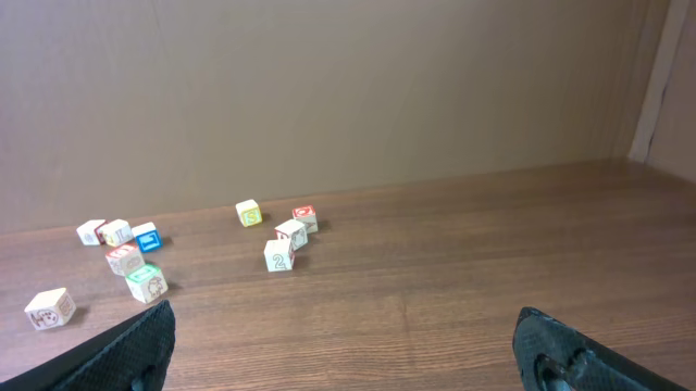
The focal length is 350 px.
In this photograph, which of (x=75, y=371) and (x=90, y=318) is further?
(x=90, y=318)

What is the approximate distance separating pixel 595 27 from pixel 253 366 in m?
0.67

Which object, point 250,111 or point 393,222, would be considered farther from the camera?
point 250,111

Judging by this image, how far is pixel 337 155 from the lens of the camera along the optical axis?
1.993 ft

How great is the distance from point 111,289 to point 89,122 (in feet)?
0.94

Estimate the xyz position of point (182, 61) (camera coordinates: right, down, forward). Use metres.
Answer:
(-0.246, -0.202, 0.530)

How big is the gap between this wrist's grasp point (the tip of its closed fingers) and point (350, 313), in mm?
281

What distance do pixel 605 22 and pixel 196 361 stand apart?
0.72 m

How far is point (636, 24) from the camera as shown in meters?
0.55

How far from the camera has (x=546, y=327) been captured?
3.18 inches

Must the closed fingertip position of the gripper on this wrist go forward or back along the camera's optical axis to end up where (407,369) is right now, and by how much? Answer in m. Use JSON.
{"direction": "forward", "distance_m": 0.201}

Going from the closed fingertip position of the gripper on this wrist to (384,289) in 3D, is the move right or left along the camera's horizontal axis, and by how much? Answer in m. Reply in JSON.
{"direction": "right", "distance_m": 0.044}

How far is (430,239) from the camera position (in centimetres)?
46.9

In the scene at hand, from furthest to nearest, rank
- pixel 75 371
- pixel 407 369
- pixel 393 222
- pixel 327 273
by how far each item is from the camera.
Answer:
pixel 393 222 → pixel 327 273 → pixel 407 369 → pixel 75 371

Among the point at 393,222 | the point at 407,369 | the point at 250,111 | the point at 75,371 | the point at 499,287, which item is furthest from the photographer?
the point at 250,111

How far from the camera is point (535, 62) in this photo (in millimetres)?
562

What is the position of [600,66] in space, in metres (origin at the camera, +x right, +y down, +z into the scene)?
(0.418, -0.209, 0.570)

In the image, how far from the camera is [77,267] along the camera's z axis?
1.639 ft

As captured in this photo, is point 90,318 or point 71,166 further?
point 71,166

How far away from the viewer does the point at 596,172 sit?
0.60m

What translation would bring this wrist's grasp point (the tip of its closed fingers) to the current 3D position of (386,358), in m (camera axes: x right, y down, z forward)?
(0.037, 0.109, 0.213)

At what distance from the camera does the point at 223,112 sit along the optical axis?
56.5cm

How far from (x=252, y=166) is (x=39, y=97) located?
336 millimetres

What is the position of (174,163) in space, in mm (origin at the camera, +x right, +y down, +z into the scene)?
(-288, -53, 596)

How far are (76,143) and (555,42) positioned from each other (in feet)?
2.58

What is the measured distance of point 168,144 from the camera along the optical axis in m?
0.58

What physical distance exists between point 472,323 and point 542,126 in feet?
1.40
